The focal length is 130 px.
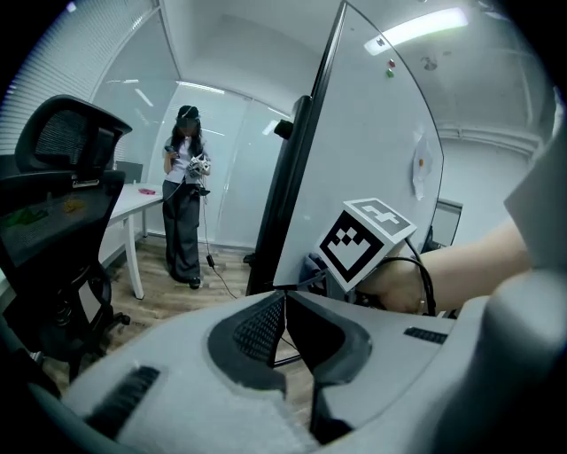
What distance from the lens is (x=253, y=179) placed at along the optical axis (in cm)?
203.9

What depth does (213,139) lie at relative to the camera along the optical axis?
5.197 feet

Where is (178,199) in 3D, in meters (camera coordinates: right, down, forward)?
(-0.899, -0.245, 0.952)

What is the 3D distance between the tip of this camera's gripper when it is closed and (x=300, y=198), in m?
0.145

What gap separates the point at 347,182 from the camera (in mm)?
242

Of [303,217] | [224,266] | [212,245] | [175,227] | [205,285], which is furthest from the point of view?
[212,245]

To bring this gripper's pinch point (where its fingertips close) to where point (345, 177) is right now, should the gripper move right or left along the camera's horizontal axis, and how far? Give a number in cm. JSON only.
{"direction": "right", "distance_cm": 11.1}

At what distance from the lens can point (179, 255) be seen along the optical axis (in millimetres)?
1081

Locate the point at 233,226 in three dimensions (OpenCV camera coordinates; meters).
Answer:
(-0.851, -0.037, 2.151)

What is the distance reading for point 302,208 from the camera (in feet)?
0.718

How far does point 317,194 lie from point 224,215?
6.816 ft

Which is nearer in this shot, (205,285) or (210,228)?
(205,285)

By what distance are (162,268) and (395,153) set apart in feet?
6.518

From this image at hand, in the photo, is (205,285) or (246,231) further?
(246,231)

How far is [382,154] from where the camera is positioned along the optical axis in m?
0.261

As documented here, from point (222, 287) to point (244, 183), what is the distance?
1.527 m

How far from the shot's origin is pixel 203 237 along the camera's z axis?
1979 millimetres

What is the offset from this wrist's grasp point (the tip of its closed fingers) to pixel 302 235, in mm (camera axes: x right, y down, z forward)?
(24, -41, 126)

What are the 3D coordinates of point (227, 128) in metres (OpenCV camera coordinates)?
(-0.837, -1.477, 1.603)

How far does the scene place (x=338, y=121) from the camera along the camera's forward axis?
19.3cm

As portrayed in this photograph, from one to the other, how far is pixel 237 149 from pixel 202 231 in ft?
4.582

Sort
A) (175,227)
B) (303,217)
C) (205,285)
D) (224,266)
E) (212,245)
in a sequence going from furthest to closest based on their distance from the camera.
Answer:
1. (212,245)
2. (224,266)
3. (205,285)
4. (175,227)
5. (303,217)

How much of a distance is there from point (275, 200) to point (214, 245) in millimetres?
2128

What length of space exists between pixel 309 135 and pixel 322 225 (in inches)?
6.21

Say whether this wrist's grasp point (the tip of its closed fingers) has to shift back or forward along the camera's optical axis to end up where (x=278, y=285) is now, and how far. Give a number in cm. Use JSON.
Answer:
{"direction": "forward", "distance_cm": 13.8}

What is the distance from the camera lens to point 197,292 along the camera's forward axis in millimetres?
1125

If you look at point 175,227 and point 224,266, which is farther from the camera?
point 224,266
